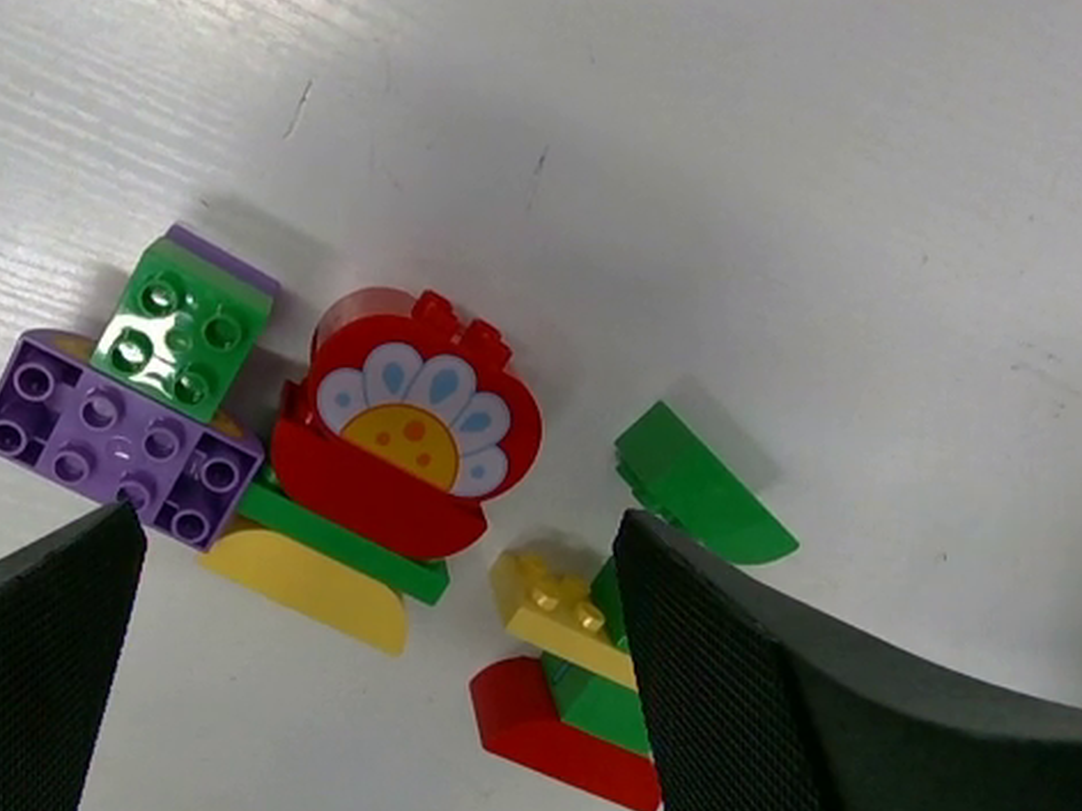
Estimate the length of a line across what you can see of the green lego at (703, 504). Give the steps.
Actual span ≈ 5.2 cm
Endpoints: (628, 427), (759, 563)
Apparent span = √((759 − 628)² + (563 − 427)²) = 189 px
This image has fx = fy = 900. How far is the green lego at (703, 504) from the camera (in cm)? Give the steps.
Depth = focal length × actual span ÷ apparent span = 900 × 5.2 ÷ 189 = 24.8 cm
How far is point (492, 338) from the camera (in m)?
0.234
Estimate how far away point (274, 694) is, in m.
0.293
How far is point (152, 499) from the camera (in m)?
0.223
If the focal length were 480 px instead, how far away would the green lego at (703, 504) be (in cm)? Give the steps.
Depth = focal length × actual span ÷ apparent span = 480 × 5.2 ÷ 189 = 13.2 cm
